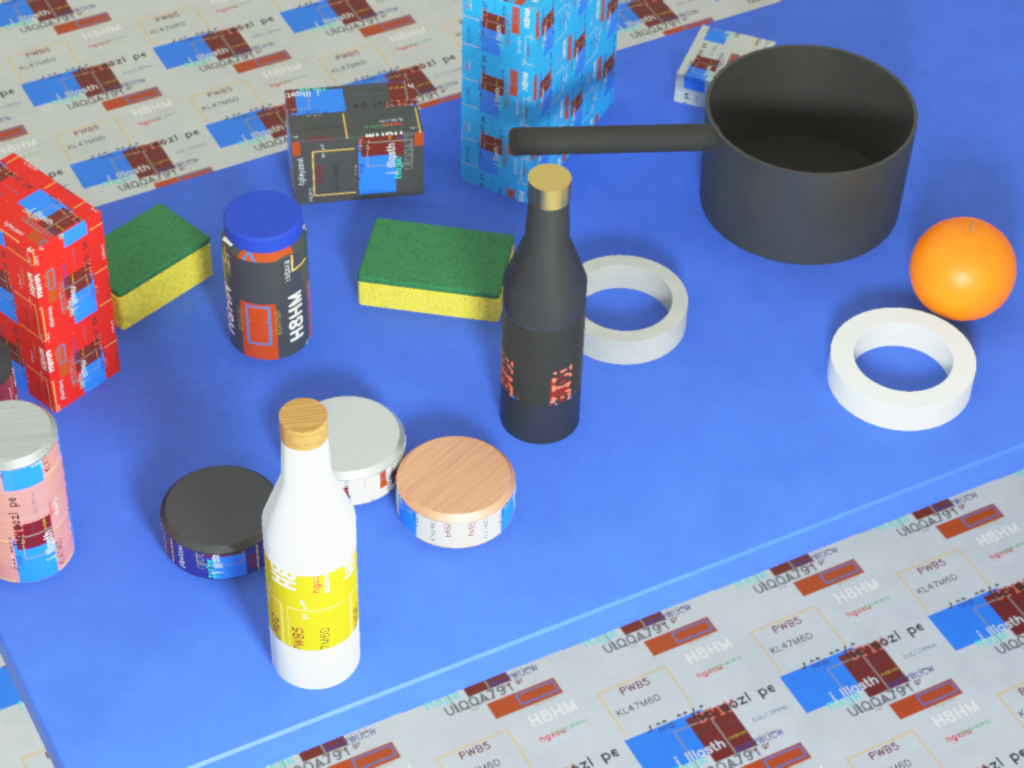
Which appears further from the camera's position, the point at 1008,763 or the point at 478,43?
the point at 1008,763

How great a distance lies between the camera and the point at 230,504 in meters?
1.724

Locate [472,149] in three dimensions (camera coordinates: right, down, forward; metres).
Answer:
(-0.032, -0.192, 2.009)

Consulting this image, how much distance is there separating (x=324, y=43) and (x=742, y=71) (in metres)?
1.252

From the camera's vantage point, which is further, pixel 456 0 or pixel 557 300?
pixel 456 0

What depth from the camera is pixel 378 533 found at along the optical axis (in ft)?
5.755

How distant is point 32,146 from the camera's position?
3.016m

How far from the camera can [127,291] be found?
187.6 cm

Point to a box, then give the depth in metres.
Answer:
(354, 142), 1.974 metres

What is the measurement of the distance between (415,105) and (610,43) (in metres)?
0.181

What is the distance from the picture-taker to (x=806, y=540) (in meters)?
1.775

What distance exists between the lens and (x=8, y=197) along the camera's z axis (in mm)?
1764

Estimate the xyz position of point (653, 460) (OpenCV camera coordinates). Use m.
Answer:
(0.104, 0.056, 1.812)

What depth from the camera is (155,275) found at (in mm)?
1891

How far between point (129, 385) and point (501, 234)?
0.317 metres

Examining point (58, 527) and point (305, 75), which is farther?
point (305, 75)

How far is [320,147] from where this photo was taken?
6.470 ft

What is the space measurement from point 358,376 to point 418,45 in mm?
1382
